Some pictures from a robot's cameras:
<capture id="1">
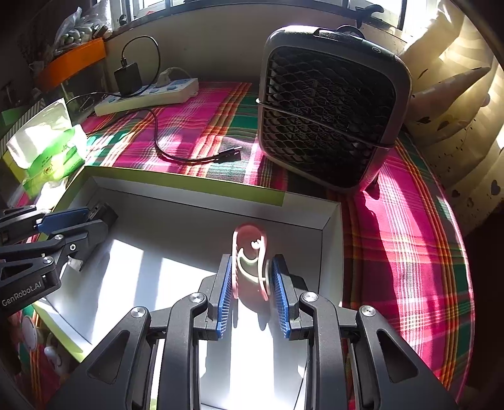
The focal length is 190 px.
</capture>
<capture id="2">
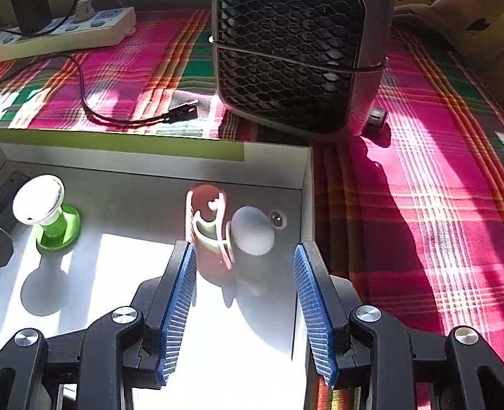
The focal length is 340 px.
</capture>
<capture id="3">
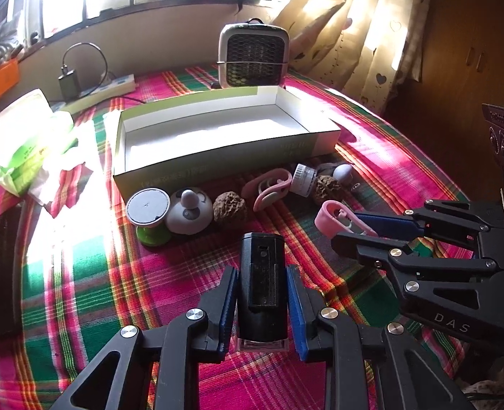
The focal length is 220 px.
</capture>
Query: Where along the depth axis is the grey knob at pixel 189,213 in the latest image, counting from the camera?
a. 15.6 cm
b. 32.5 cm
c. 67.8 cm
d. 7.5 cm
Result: a
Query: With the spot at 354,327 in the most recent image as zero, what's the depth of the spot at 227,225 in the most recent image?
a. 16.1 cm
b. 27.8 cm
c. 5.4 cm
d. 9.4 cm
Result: d
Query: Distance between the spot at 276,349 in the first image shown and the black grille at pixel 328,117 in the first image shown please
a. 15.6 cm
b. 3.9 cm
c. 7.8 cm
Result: a
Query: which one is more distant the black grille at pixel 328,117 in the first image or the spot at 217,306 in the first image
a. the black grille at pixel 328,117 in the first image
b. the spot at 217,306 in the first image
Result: a
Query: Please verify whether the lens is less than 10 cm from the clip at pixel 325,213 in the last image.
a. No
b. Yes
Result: a
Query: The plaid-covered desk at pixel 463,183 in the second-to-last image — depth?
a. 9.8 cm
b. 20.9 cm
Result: b
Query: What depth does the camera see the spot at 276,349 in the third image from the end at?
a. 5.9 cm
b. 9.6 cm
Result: b
